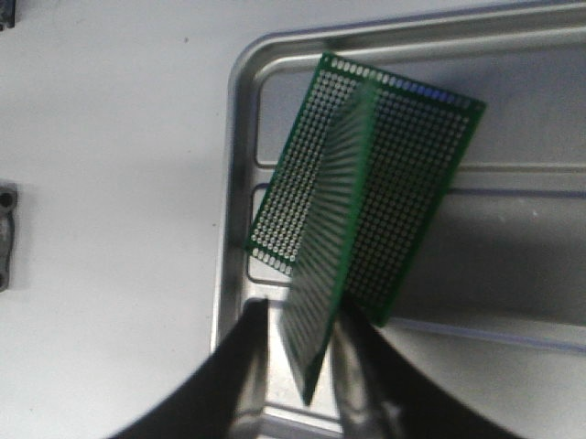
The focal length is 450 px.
Work out how far the green circuit board at pixel (334, 248) is from the camera's viewpoint. (Unit: inches) A rough figure will do. Digits only. 4
For this image, determine the depth of the rounded grey tray at pixel (240, 110). (Unit: inches) A rough figure will do. Digits only. 7
From where this photo was taken, how far away is the surface at (436, 355)? (Unit: inches) A rough figure will do. Digits only. 6
